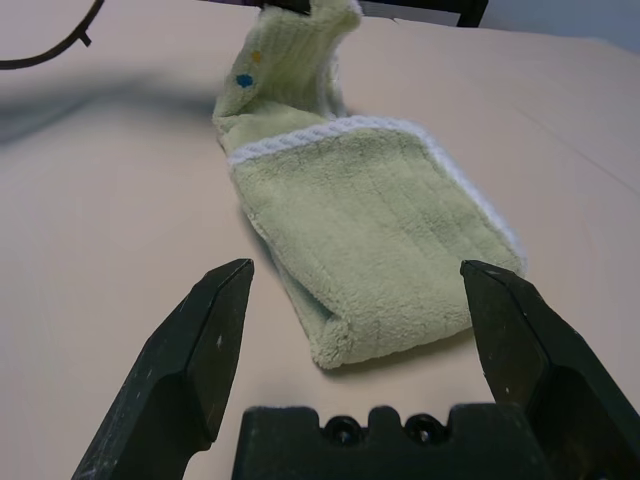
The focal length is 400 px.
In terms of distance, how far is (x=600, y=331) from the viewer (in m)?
0.232

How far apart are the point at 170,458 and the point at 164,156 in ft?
0.766

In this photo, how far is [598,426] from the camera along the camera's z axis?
0.228 ft

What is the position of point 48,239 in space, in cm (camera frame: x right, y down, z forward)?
(-13.9, -0.3, 20.2)

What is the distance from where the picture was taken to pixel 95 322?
17.4 cm

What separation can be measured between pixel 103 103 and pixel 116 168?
0.292 ft

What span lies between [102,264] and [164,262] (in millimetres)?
30

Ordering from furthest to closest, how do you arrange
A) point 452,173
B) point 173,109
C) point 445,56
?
1. point 445,56
2. point 173,109
3. point 452,173

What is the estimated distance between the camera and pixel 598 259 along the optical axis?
0.285m

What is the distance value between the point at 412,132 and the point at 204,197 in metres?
0.136

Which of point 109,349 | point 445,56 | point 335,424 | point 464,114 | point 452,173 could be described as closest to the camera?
point 335,424

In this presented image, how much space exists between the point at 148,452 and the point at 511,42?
922 millimetres

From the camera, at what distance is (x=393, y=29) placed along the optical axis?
2.128ft

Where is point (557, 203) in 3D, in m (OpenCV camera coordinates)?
(0.205, -0.035, 0.333)

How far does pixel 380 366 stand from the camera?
7.33 inches

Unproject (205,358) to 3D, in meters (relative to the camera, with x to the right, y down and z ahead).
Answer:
(-0.024, 0.025, 0.086)

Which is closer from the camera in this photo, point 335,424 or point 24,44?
point 335,424

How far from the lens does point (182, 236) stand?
0.223 m

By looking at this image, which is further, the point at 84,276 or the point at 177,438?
the point at 84,276

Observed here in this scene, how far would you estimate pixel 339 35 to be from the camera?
29.0 cm

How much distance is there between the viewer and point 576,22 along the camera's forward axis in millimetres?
1229

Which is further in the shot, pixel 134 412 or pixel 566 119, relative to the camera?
pixel 566 119

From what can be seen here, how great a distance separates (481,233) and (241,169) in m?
0.135
